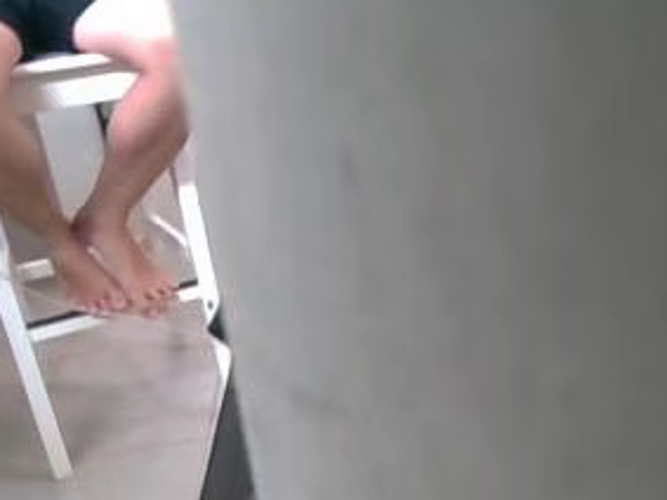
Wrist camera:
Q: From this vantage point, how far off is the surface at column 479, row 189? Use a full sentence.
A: In camera coordinates, the surface at column 479, row 189 has a depth of 4.4 centimeters.
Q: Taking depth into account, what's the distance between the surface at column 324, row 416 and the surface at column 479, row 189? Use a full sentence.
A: The Euclidean distance from the surface at column 324, row 416 to the surface at column 479, row 189 measures 1.7 centimeters.
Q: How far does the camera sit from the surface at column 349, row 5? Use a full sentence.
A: The distance from the camera to the surface at column 349, row 5 comes out to 4.5 centimeters.
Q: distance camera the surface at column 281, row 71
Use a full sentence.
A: From the lens, the surface at column 281, row 71 is about 4.8 centimeters away.
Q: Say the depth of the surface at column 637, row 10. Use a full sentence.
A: The depth of the surface at column 637, row 10 is 3.9 centimeters.
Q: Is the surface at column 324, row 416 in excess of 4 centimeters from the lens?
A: yes
